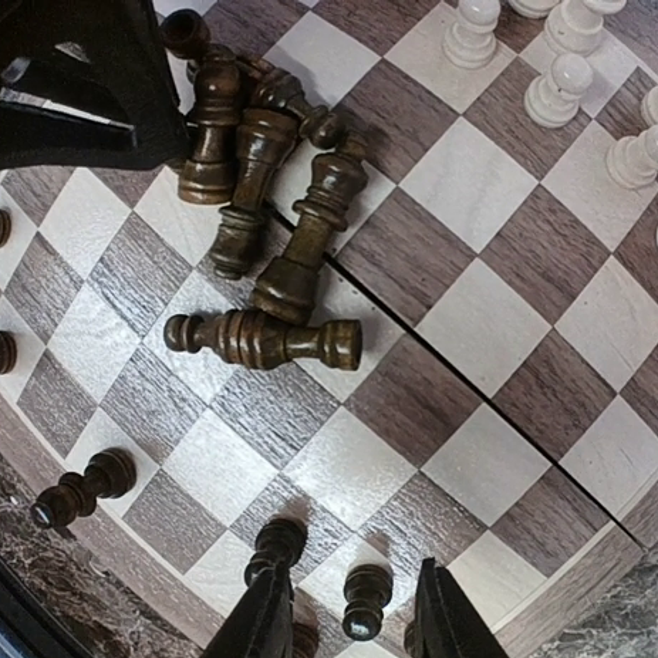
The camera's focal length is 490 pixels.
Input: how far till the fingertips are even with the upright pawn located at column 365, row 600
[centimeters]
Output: About 2.3 cm.
